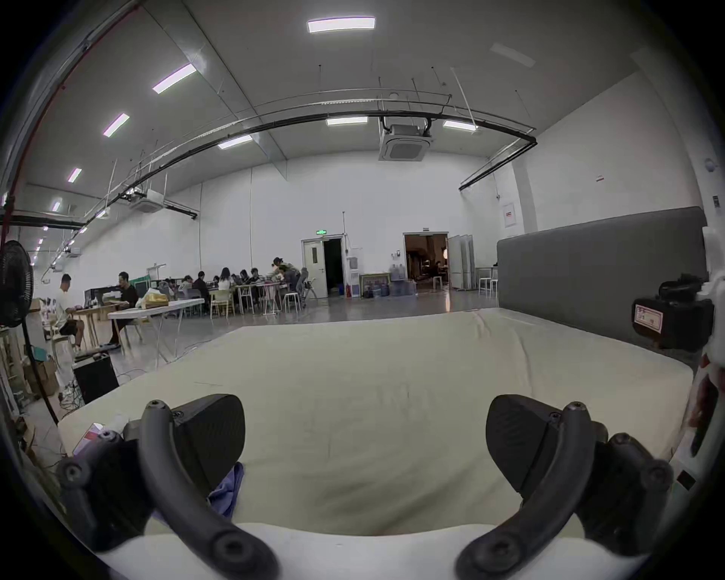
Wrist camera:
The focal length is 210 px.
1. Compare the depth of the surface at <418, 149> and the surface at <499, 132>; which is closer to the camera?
Pretty sure it's the surface at <418, 149>.
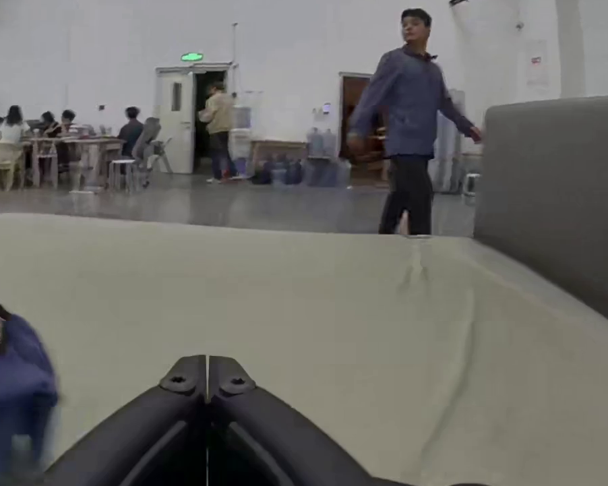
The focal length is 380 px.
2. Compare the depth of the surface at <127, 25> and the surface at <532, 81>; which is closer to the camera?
Pretty sure it's the surface at <127, 25>.
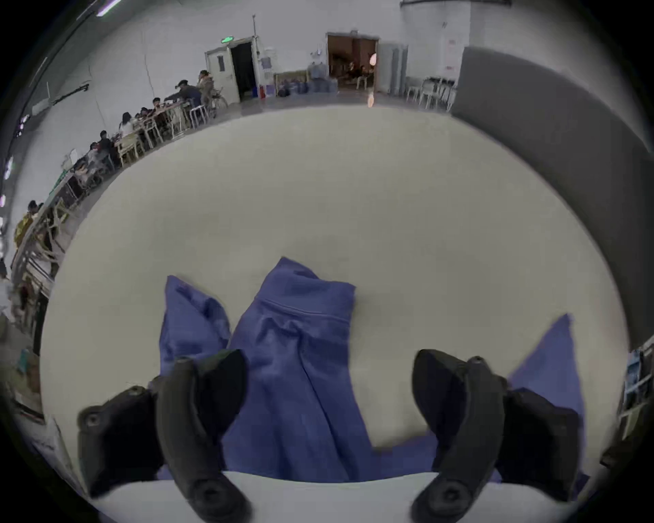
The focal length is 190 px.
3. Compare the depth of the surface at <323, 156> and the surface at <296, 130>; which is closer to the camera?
Pretty sure it's the surface at <323, 156>.
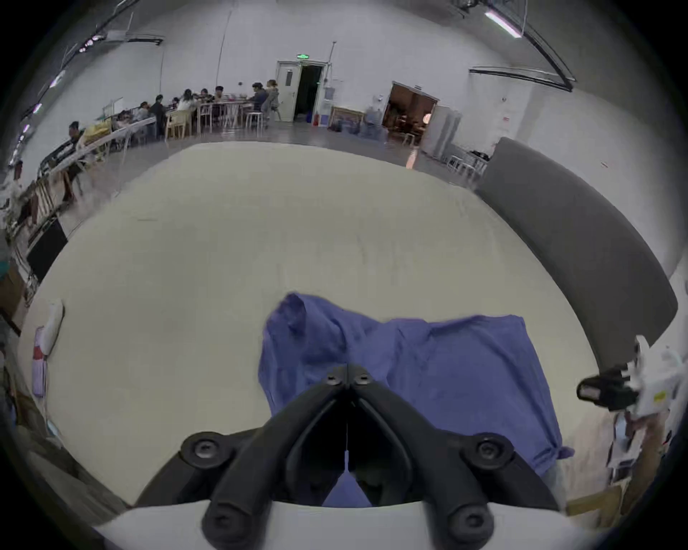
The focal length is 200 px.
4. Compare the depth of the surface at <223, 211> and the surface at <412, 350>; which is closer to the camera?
Pretty sure it's the surface at <412, 350>.
